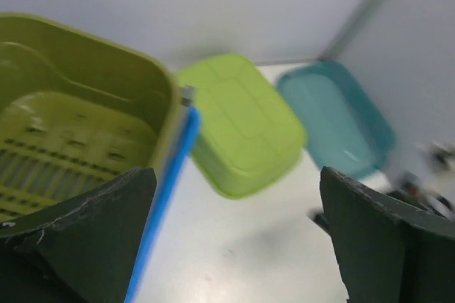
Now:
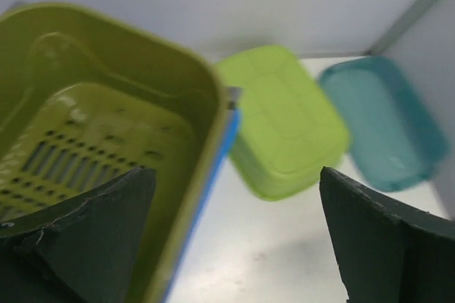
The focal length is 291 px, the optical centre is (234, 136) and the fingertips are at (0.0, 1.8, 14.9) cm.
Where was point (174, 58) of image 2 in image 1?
[132, 62]
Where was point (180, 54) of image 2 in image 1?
[137, 58]
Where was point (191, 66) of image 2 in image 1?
[148, 69]
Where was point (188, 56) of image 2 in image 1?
[145, 60]
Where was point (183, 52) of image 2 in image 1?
[140, 57]
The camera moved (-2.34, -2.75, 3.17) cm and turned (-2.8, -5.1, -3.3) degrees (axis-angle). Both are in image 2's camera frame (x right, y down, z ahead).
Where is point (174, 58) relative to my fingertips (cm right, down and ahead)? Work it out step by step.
In image 1: (132, 62)
Lens distortion: small
Without the rotation = (132, 62) rotated by (2.8, 5.1, 3.3) degrees = (164, 44)
Shift in y = 44 − 58 = -14 px
Pixels from centre = 44 − 136 = -92 px
Depth = (focal length × move down − pixels from centre × move ahead) / shift = (291 × (-2.75) − (-92) × 3.17) / (-14) = (-800.25 − (-291.64)) / (-14) = -508.61 / (-14) = 36.3 cm
Right of the camera ≈ -7.4 cm
Down from the camera ≈ -9.9 cm
Offset = (right, down, depth) − fingertips = (-7.4, -9.9, 36.3) − (0.0, 1.8, 14.9) = (-7.4, -11.7, 21.4) cm
Between the fingers? no
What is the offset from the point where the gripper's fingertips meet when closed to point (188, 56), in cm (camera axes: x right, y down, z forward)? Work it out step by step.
In image 1: (145, 60)
Lens distortion: small
Without the rotation = (145, 60) rotated by (2.8, 5.1, 3.3) degrees = (176, 42)
Shift in y = 42 − 56 = -14 px
Pixels from centre = 42 − 136 = -94 px
Depth = (focal length × move down − pixels from centre × move ahead) / shift = (291 × (-2.75) − (-94) × 3.17) / (-14) = (-800.25 − (-297.98)) / (-14) = -502.27 / (-14) = 35.9 cm
Right of the camera = (x − centre x) × depth / focal length = (188 − 234) × 35.9 / 291 = -5.7 cm
Down from the camera = (y − centre y) × depth / focal length = (56 − 136) × 35.9 / 291 = -9.9 cm
Offset = (right, down, depth) − fingertips = (-5.7, -9.9, 35.9) − (0.0, 1.8, 14.9) = (-5.7, -11.7, 21.0) cm
Between the fingers? no
